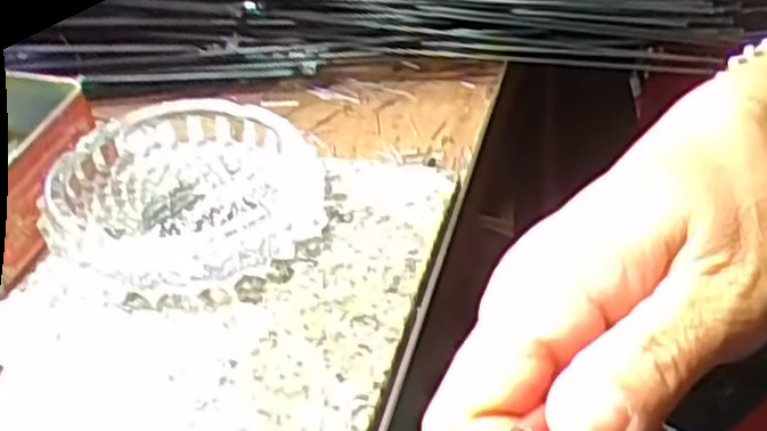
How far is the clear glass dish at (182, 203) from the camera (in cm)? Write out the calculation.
Endpoints: (38, 205), (326, 203)
Real size ≈ 13.5 cm
Size in pixels = √((326 − 38)² + (205 − 203)²) = 288 px
Focal length ≈ 890 px
Distance from the camera = focal length × real size / size in pixels = 890 × 13.5 / 288 = 41.7 cm
